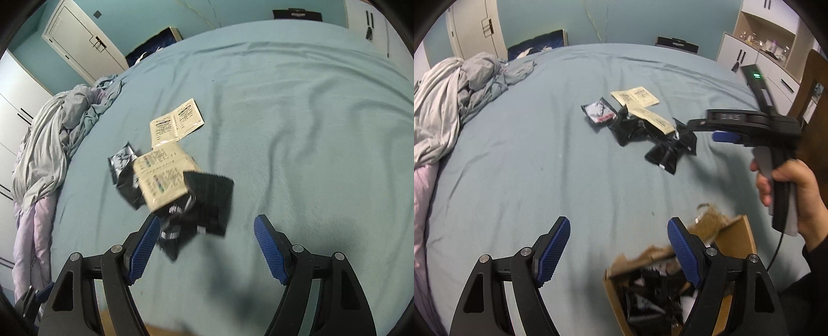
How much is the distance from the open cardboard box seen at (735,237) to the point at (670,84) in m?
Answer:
0.430
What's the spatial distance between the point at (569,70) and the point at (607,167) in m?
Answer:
0.420
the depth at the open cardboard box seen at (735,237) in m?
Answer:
0.158
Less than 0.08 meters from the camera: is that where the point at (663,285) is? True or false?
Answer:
False.
